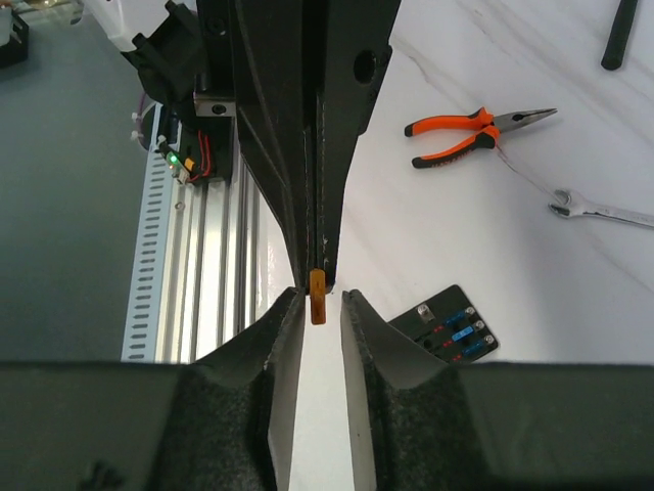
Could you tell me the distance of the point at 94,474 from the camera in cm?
2.8

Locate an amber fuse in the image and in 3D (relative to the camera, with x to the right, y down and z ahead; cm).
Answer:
[318,296], at (-0.4, 1.8, 14.9)

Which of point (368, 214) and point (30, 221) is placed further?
point (30, 221)

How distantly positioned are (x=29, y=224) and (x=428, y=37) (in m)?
0.59

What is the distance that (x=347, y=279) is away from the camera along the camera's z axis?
1.389 feet

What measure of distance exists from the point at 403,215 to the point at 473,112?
0.504ft

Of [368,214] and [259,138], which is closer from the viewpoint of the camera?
[259,138]

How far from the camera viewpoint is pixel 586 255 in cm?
38.3

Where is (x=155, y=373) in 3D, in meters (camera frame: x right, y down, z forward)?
(-0.014, 0.010, 0.033)

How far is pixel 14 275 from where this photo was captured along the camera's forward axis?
51.0 centimetres

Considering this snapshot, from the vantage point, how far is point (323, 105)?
13.4 cm

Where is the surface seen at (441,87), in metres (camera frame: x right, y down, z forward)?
(0.137, -0.196, 0.488)

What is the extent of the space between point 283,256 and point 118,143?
313 millimetres

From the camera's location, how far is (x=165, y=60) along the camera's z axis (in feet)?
1.30

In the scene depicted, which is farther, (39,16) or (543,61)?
(39,16)

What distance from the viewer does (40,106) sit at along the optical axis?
0.63m

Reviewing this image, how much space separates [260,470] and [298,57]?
116 millimetres

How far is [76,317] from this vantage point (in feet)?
1.54
